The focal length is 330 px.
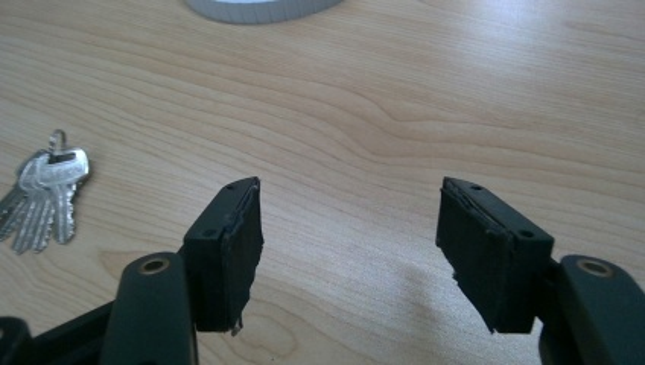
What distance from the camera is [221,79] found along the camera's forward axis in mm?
207

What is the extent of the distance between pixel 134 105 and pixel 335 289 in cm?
16.7

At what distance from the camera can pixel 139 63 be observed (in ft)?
0.74

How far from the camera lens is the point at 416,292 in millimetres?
131

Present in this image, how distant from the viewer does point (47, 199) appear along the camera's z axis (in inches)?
6.72

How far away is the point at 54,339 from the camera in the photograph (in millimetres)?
56

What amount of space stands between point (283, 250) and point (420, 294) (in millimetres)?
60

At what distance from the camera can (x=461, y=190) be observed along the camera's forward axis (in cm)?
9.0

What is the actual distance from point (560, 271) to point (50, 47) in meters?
0.33

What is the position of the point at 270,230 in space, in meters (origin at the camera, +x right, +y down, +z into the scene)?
(-0.024, 0.022, 0.151)

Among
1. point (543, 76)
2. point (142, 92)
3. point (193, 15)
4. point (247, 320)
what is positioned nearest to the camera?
point (247, 320)

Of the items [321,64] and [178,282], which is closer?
[178,282]

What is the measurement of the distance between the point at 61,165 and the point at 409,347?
0.19 meters

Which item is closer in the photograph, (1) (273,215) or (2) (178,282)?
(2) (178,282)

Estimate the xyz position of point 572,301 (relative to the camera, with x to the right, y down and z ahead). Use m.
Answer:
(0.044, 0.021, 0.058)

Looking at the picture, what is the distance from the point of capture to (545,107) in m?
0.17

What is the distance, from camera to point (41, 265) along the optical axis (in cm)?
15.4
